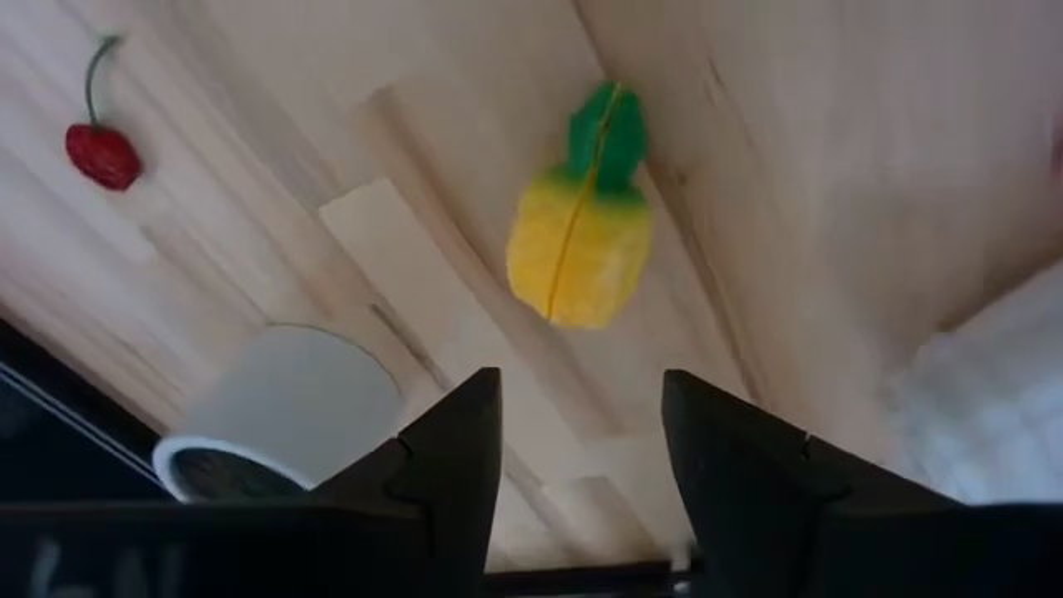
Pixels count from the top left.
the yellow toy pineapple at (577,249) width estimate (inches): 1.6
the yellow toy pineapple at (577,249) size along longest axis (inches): 3.0
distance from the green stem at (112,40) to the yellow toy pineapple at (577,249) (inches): 7.6
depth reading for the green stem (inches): 7.8
